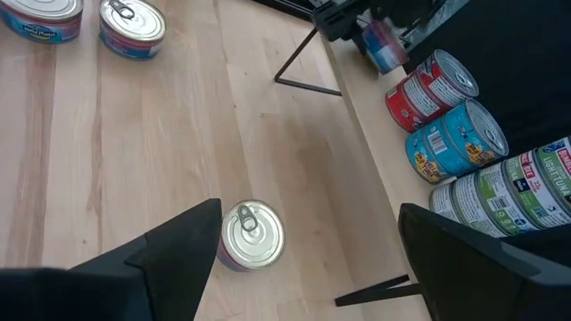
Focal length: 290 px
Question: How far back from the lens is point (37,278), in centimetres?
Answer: 3.5 cm.

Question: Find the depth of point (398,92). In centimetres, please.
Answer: 43.4 cm.

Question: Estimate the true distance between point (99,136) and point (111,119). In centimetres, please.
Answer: 3.0 cm.

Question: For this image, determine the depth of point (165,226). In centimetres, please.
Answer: 7.9 cm.

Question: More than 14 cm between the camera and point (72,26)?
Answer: Yep.

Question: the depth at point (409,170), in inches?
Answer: 15.8 in.

